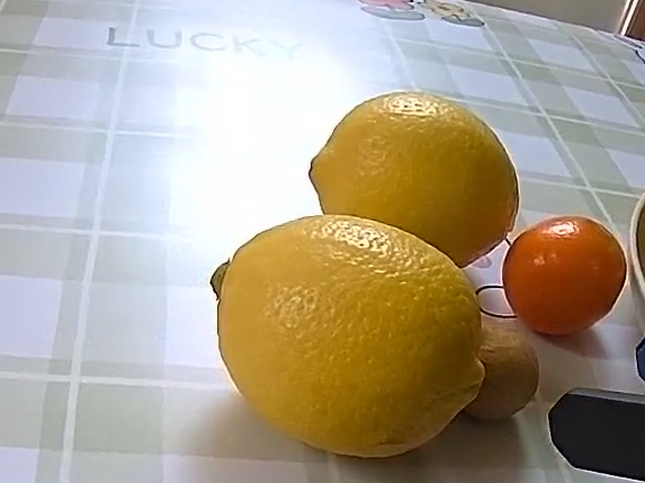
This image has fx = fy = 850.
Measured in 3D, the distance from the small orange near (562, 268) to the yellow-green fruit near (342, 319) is 0.093 m.
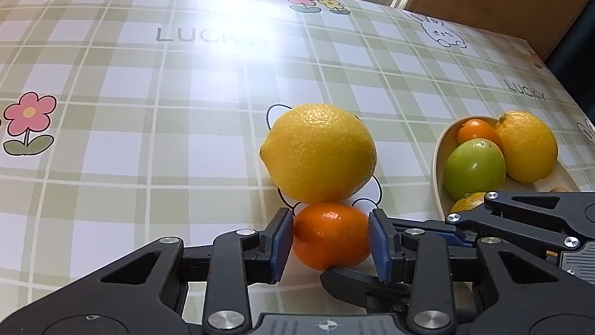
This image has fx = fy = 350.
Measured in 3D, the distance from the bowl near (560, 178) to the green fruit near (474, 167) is 0.144 m.
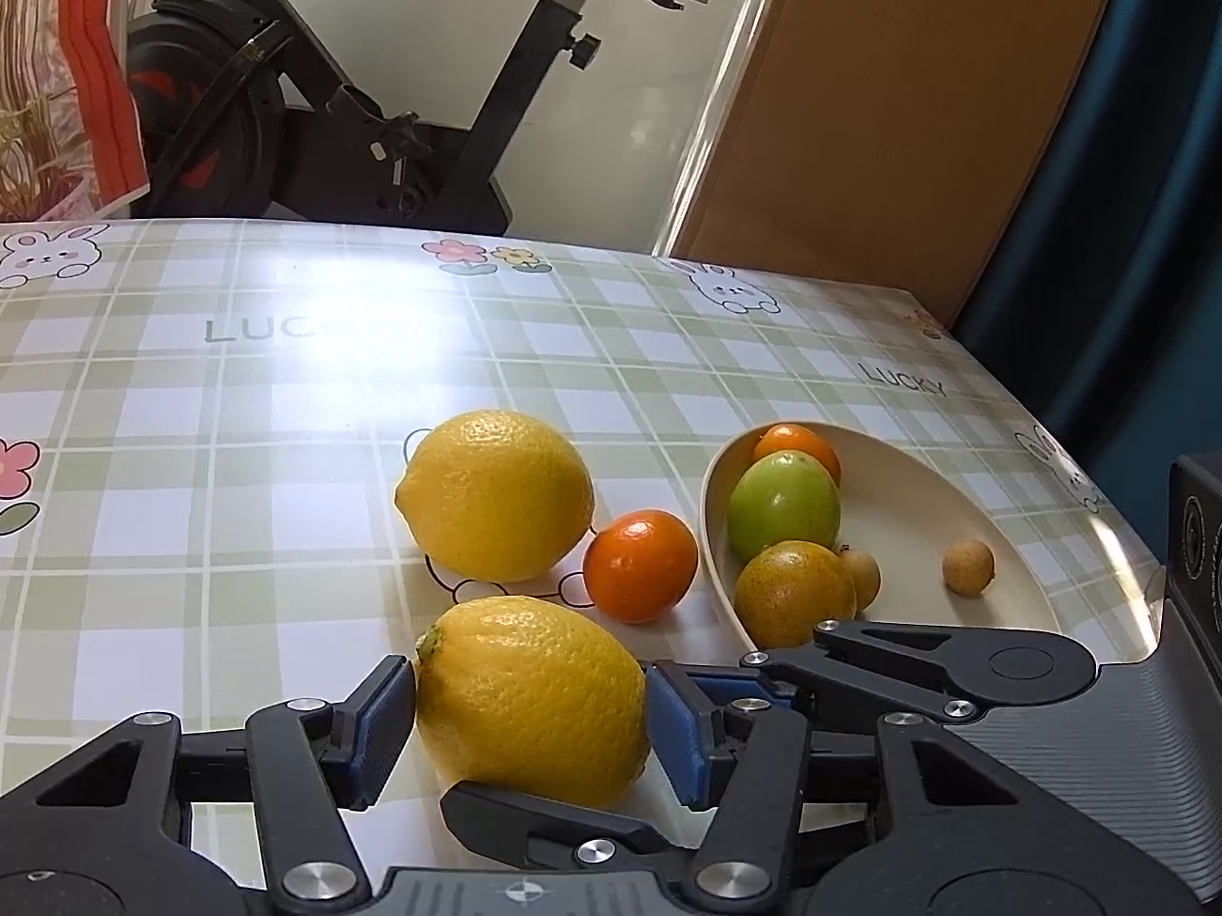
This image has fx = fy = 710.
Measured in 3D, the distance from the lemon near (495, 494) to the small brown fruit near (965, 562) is 0.228 m.
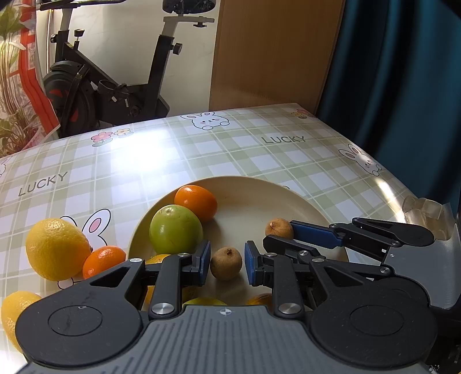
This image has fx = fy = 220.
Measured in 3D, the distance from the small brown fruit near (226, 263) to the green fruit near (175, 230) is 0.046 m.
